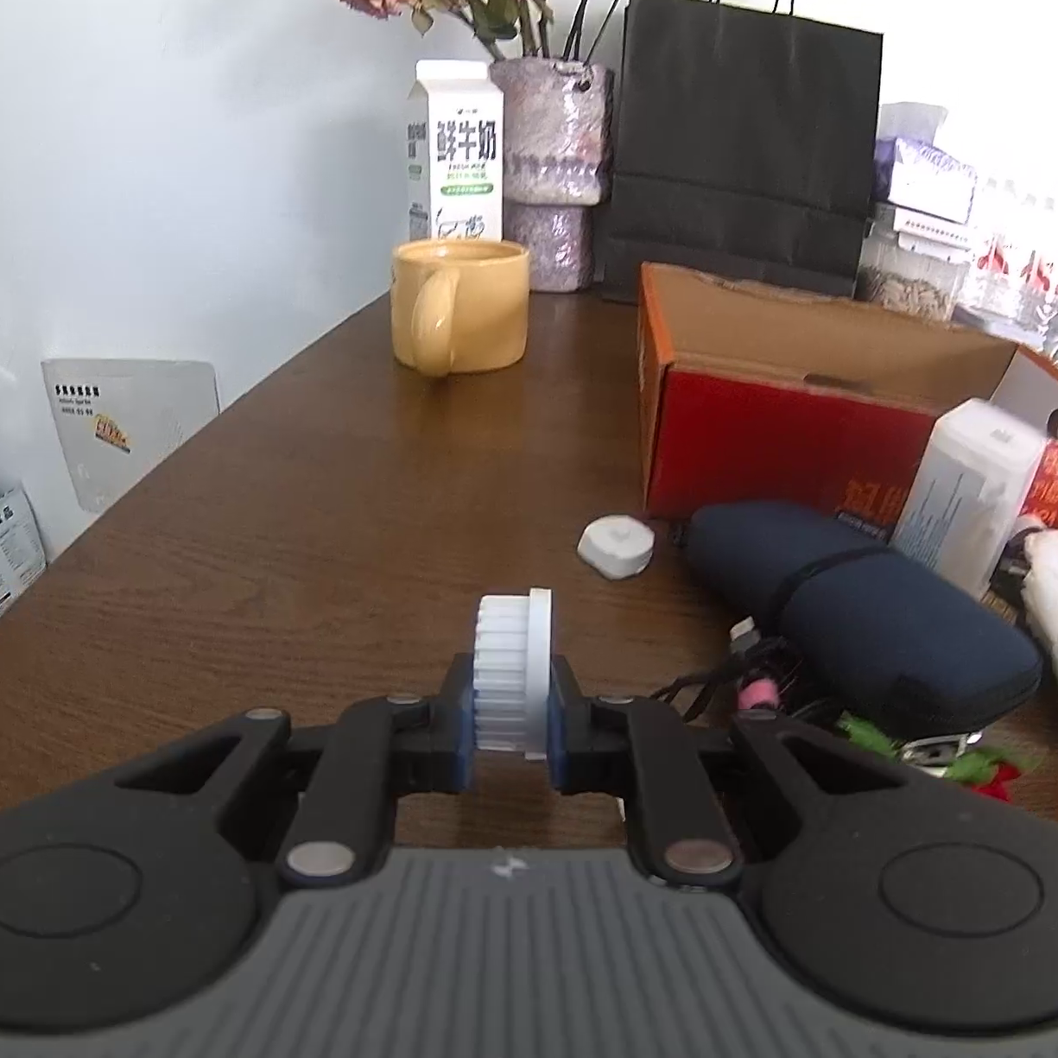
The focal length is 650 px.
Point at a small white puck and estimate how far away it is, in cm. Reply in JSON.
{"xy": [618, 545], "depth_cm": 24.7}
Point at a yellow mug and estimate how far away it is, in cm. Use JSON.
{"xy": [460, 295], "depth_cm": 38.4}
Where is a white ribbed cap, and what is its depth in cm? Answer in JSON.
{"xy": [513, 623], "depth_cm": 13.6}
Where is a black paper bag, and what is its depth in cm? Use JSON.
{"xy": [748, 112], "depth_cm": 49.0}
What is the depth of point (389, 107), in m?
0.639
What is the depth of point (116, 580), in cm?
22.9
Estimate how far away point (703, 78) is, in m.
0.484
